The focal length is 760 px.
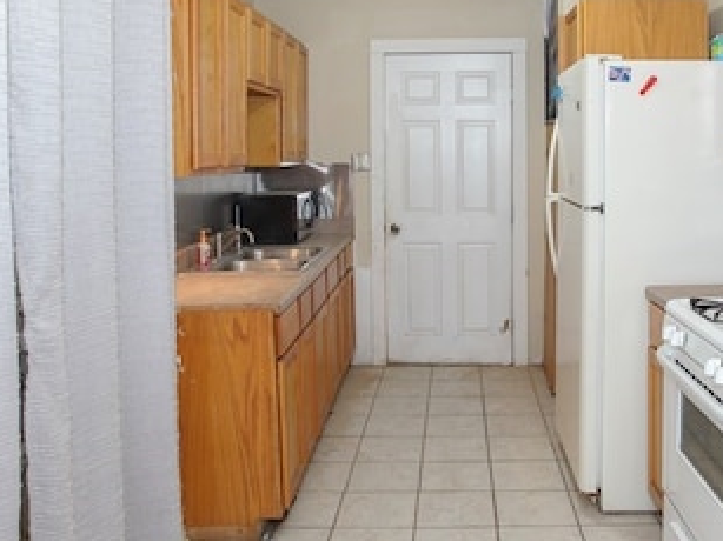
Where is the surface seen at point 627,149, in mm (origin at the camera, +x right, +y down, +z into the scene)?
(921, -417, 2512)

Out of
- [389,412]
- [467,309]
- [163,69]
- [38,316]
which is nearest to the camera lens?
[38,316]

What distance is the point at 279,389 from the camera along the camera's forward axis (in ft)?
8.81

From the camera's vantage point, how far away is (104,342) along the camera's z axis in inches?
73.9

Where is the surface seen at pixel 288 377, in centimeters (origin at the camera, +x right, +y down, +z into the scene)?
(-24, 36, 278)

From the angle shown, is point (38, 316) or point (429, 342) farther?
point (429, 342)

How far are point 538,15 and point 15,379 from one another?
12.2 feet

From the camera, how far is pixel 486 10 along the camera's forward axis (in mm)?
4379

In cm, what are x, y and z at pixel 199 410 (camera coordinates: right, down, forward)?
(-53, 45, 270)

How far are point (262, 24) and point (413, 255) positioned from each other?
1.83 m

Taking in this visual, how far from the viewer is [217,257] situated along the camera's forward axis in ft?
12.2

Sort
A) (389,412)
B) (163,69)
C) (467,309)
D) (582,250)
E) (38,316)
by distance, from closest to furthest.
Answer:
(38,316), (163,69), (582,250), (389,412), (467,309)

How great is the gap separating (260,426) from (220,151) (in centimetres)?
98

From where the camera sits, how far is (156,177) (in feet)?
6.79

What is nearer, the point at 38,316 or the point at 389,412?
the point at 38,316

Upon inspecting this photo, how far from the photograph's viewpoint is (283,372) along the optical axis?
2723 millimetres

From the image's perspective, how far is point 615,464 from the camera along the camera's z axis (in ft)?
8.96

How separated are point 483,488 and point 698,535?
44.2 inches

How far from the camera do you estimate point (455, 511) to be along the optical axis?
114 inches

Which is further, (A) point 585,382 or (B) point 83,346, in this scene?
(A) point 585,382

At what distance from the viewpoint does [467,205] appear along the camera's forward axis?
15.1 feet

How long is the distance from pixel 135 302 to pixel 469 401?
2.40 m

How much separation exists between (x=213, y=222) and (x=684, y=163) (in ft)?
7.74
